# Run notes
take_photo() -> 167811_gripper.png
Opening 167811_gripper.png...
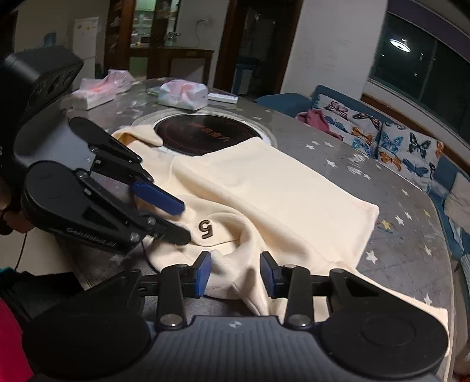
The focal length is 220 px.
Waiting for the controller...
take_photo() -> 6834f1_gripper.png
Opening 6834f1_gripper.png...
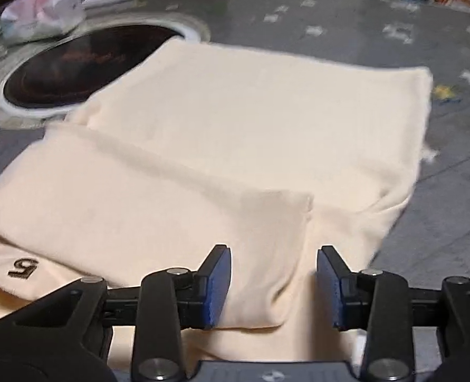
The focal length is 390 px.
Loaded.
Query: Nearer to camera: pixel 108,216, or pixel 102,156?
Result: pixel 108,216
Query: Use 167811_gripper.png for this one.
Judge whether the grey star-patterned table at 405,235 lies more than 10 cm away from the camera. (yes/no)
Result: Yes.
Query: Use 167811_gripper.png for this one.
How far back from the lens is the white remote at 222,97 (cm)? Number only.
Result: 63.9
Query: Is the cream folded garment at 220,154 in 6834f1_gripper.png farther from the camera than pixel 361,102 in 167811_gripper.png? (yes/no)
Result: No.
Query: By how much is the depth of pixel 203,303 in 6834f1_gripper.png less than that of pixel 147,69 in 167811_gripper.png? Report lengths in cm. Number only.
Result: 260.9
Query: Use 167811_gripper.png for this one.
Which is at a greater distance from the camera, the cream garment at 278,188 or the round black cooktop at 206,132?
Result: round black cooktop
